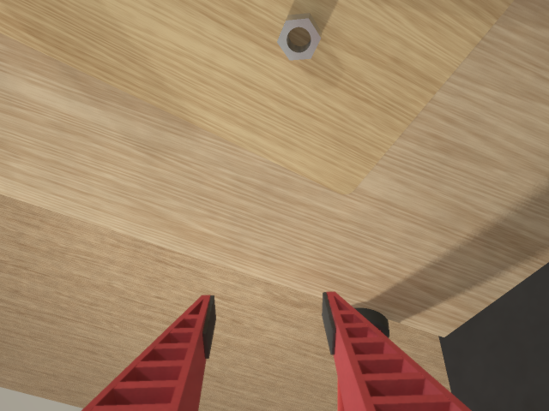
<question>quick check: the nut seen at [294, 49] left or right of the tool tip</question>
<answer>right</answer>
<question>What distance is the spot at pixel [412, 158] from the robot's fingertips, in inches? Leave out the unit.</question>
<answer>12.2</answer>
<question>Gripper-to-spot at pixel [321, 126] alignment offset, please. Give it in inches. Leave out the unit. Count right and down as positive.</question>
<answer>(2.2, -0.6)</answer>
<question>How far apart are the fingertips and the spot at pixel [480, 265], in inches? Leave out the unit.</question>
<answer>17.3</answer>
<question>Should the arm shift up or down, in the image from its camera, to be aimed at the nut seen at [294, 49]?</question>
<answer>up</answer>
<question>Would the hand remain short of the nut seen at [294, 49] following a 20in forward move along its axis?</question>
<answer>no</answer>
